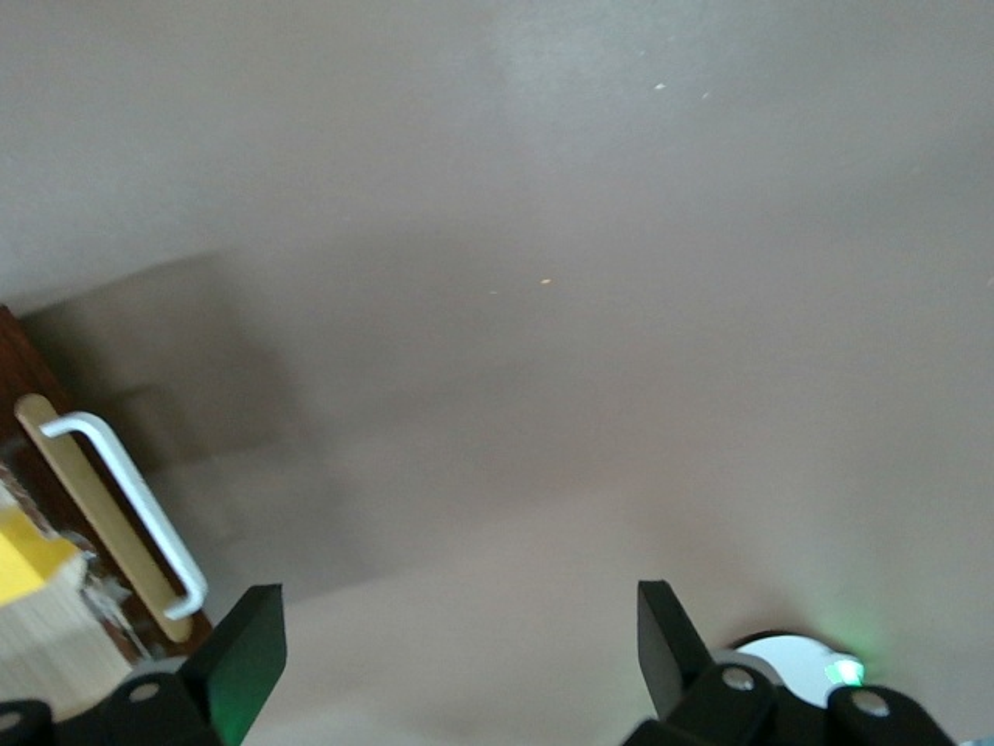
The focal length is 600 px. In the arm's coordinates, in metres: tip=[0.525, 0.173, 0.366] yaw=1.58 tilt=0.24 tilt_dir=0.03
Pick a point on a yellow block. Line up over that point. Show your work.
Yellow block: at (33, 558)
Spot straight below the gripper: (481, 295)
Gap right in the picture ≈ -0.298 m
Gap up in the picture ≈ -0.137 m
Picture right, in the arm's axes = (cos(yaw), sin(yaw)) = (cos(1.58), sin(1.58)) = (-0.009, 1.000)
Picture up, in the arm's axes = (-sin(yaw), cos(yaw)) = (-1.000, -0.009)
Move = gap right × picture right + gap up × picture up = -0.298 × (-0.009, 1.000) + (-0.137) × (-1.000, -0.009) = (0.140, -0.297) m
Goal = tip + move = (0.525, 0.173) + (0.140, -0.297) = (0.665, -0.124) m
Length of the move = √(0.140² + (-0.297)²) = 0.328 m
Lined up before the move (within 0.02 m)? 0.328 ≥ 0.02, so no
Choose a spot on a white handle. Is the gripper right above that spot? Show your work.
White handle: at (84, 423)
Spot straight below the gripper: (481, 295)
Gap right in the picture ≈ -0.257 m
Gap up in the picture ≈ -0.050 m
Picture right, in the arm's axes = (cos(yaw), sin(yaw)) = (cos(1.58), sin(1.58)) = (-0.009, 1.000)
Picture up, in the arm's axes = (-sin(yaw), cos(yaw)) = (-1.000, -0.009)
Move = gap right × picture right + gap up × picture up = -0.257 × (-0.009, 1.000) + (-0.050) × (-1.000, -0.009) = (0.052, -0.257) m
Goal = tip + move = (0.525, 0.173) + (0.052, -0.257) = (0.577, -0.084) m
Length of the move = √(0.052² + (-0.257)²) = 0.262 m
Lined up (within 0.02 m)? 0.262 ≥ 0.02, so no
